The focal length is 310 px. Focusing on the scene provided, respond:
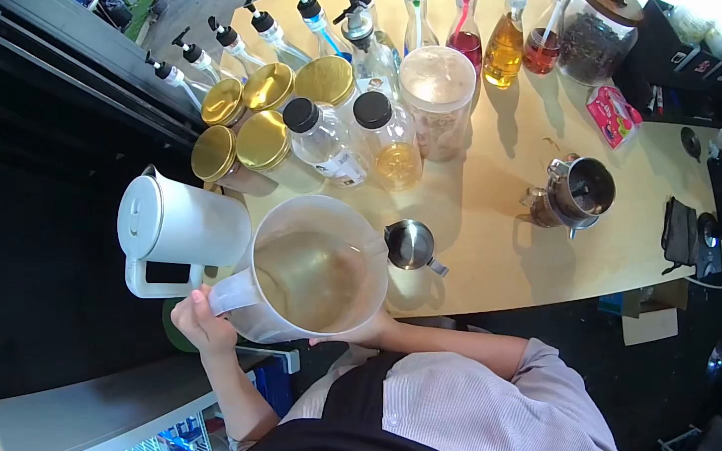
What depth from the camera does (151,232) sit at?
36.0 centimetres

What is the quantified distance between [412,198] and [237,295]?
0.342 m

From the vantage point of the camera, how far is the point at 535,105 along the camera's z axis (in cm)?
48.2

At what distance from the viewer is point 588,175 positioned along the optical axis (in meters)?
0.330

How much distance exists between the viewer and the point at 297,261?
462 mm

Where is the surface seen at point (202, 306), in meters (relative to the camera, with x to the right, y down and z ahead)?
(-0.159, 0.079, 0.267)

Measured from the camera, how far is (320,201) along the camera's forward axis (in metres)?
0.348

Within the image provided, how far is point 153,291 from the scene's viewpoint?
0.385 metres

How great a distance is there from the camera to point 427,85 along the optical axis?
315 millimetres

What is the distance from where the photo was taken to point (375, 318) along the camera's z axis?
0.415 meters

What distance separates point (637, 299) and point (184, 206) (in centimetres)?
154.0

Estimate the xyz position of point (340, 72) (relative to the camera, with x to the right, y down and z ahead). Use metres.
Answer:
(-0.031, -0.214, 0.389)

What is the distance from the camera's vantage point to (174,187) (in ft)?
1.330

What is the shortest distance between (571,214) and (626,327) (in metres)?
1.153

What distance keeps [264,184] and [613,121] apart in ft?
2.188

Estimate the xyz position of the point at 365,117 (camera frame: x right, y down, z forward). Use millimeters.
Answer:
(3, -116, 315)

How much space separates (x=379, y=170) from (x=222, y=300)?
34.4 cm

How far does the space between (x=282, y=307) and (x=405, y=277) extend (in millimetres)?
211
